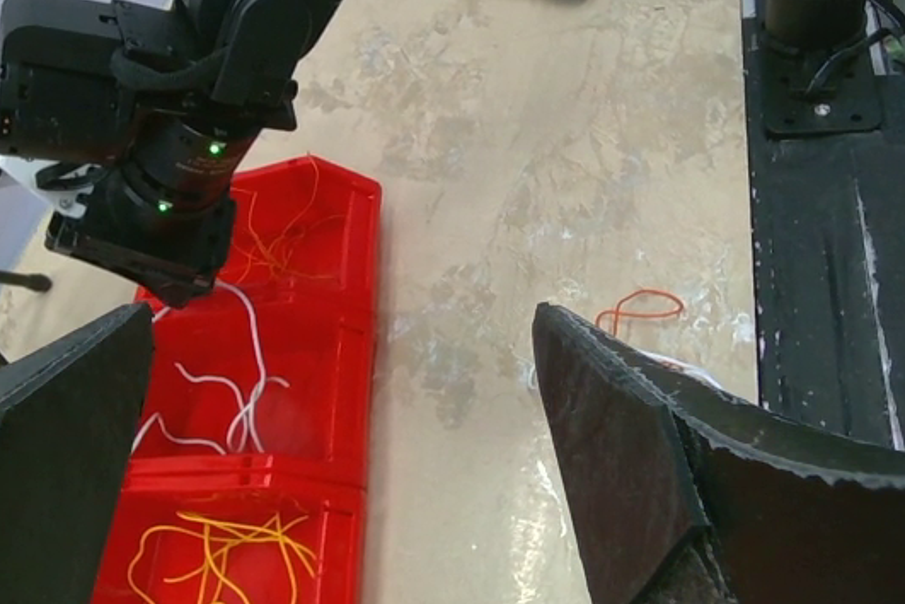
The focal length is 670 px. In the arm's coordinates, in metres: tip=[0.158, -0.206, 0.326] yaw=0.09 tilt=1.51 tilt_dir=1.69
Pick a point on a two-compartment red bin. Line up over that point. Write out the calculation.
Two-compartment red bin: at (258, 524)
Going straight down, the gripper lands at: (562, 563)
Offset right in the image ~ -0.191 m
Offset up in the image ~ 0.033 m
Image right, in the arm's axes = (cos(yaw), sin(yaw)) = (cos(0.09), sin(0.09)) = (0.996, 0.090)
Image up, in the arm's axes = (-sin(yaw), cos(yaw)) = (-0.090, 0.996)
Move = offset right * image right + offset up * image up = -0.191 * (0.996, 0.090) + 0.033 * (-0.090, 0.996) = (-0.193, 0.016) m
Goal = tip + move = (0.158, -0.206) + (-0.193, 0.016) = (-0.035, -0.190) m
Length of the move = sqrt((-0.193)**2 + 0.016**2) = 0.194 m
Already lined up (within 0.02 m)? 0.194 >= 0.02, so no
